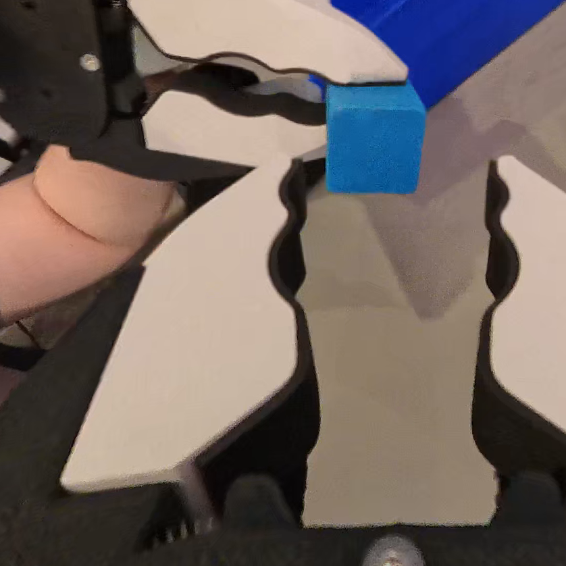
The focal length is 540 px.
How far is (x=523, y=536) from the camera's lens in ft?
0.176

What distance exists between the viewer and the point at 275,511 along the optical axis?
6.5cm

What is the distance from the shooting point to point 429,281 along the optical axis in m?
0.359

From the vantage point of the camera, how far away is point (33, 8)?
0.184m

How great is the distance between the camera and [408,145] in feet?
0.534

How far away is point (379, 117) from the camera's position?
0.518 feet

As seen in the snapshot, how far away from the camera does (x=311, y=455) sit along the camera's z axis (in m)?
0.381

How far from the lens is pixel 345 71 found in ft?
0.554
